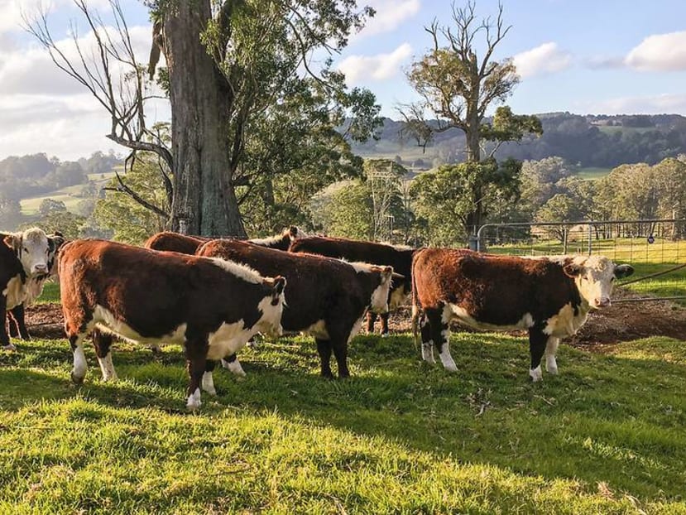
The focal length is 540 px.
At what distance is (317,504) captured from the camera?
379cm

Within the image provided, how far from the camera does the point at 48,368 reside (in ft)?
23.5

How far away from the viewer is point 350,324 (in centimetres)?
777

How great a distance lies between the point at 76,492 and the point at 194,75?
15509 mm

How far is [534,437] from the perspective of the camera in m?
5.69

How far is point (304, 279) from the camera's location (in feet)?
24.8

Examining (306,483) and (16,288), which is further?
(16,288)

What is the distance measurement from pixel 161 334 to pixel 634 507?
187 inches

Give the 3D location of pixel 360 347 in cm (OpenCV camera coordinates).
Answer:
(30, 157, 945)

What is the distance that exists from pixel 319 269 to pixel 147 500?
439 cm

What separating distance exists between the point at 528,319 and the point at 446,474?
4314 millimetres

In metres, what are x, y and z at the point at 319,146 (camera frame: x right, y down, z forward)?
(-1.09, -5.21, 25.42)

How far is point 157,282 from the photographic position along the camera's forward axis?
19.3 feet

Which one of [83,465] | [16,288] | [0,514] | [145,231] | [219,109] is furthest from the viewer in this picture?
[145,231]

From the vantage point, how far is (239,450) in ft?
15.2

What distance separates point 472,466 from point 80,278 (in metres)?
4.69

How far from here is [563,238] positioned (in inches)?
641

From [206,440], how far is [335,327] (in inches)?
122

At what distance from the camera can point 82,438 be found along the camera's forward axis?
4.60m

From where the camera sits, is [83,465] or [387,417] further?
[387,417]

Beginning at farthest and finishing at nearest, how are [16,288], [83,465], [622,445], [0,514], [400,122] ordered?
[400,122]
[16,288]
[622,445]
[83,465]
[0,514]

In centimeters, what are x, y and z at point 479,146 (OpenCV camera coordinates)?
(893, -728, 3527)

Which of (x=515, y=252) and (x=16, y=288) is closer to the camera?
(x=16, y=288)
